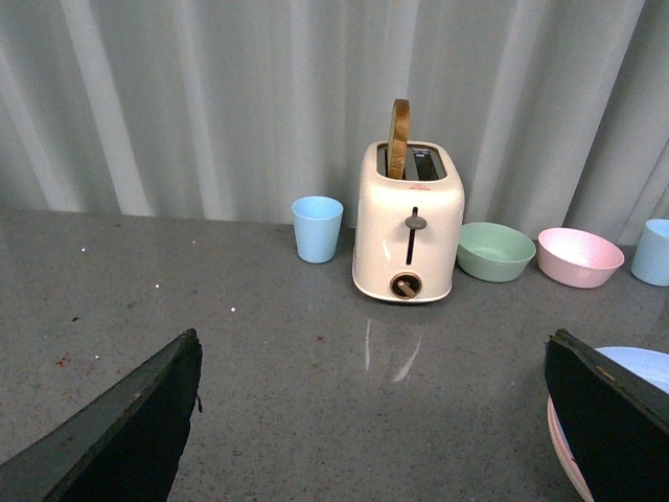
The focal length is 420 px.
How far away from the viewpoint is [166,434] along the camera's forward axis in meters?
0.082

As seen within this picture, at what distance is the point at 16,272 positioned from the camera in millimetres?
611

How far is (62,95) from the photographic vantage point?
68.7 centimetres

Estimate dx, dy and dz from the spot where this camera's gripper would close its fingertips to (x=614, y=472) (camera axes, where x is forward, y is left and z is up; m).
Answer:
(-0.023, -0.044, -0.019)

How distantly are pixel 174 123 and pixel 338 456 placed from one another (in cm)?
58.4

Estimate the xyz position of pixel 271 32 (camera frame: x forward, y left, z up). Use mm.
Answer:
(599, 91, 324)

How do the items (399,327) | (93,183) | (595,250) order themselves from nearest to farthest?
(399,327) → (595,250) → (93,183)

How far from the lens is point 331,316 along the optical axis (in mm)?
545

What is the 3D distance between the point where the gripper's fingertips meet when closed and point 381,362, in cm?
39.0

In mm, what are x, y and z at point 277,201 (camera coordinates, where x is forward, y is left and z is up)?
(755, 103, 101)

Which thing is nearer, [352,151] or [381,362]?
[381,362]

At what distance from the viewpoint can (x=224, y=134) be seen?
686mm

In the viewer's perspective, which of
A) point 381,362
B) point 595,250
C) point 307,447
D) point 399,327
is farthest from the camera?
point 595,250

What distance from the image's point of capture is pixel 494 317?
1.805 ft

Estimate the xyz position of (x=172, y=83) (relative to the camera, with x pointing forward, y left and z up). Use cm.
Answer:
(65.4, 25.4, 27.4)

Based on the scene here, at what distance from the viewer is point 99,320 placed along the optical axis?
0.525 metres

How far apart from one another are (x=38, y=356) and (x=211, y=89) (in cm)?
43.3

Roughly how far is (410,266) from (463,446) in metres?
0.212

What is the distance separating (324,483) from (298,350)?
0.532 ft

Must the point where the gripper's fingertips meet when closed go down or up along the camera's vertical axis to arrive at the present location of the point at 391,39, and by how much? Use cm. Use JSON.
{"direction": "up", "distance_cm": 32.8}

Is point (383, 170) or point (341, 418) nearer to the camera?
point (341, 418)

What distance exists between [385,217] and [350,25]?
311mm

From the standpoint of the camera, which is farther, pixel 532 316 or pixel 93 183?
pixel 93 183

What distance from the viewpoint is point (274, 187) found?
0.742 meters

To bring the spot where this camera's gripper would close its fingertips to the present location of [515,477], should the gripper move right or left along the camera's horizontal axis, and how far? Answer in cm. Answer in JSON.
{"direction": "right", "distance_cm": 15.0}

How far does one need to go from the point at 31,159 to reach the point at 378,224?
0.634 meters

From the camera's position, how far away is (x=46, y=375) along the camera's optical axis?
445 millimetres
